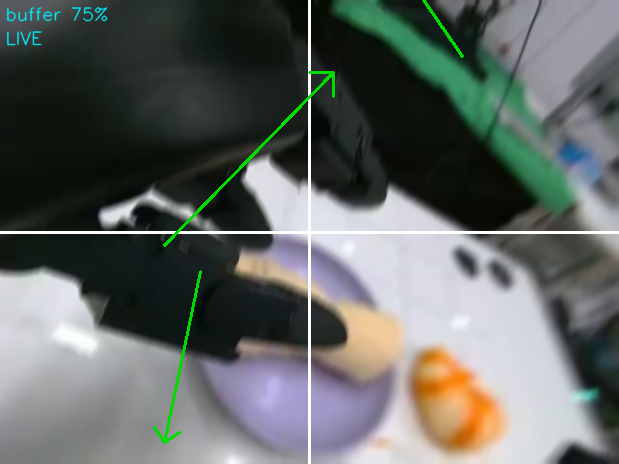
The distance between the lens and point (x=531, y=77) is 124 cm.
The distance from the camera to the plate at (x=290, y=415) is 29 cm.
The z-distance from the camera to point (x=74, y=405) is 23 cm.
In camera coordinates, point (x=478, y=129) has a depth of 76 cm.
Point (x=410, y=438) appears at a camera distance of 33 cm.
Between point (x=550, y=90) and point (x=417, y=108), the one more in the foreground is point (x=417, y=108).
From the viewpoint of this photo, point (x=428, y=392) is 35 cm away.
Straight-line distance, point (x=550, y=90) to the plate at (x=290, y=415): 141 cm.
